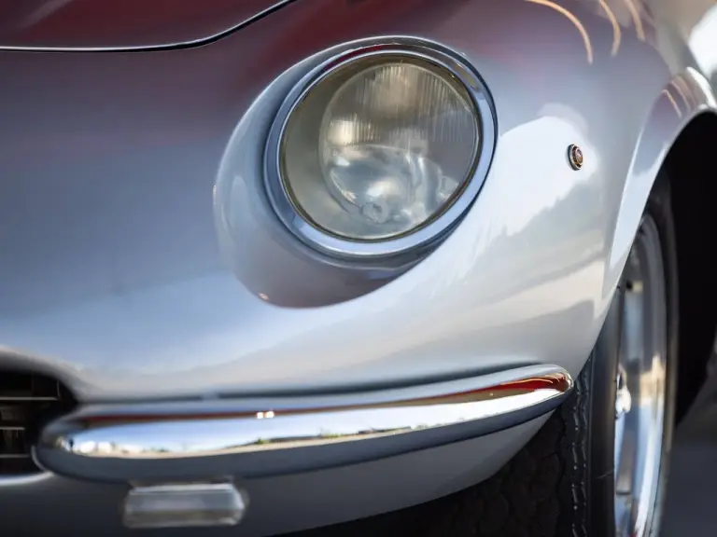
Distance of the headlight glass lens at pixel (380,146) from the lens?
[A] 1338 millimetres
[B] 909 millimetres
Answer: A
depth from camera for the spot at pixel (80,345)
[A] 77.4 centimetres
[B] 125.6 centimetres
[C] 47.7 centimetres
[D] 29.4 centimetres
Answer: B
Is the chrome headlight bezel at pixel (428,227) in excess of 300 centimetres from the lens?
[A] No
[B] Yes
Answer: A
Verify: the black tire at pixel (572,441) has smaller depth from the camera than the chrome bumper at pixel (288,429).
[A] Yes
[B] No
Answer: B
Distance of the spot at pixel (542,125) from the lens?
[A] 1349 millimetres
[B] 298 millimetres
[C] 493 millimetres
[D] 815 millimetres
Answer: A
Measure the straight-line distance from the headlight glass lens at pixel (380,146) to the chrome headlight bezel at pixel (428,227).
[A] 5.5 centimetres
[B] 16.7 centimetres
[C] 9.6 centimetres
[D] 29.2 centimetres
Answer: C
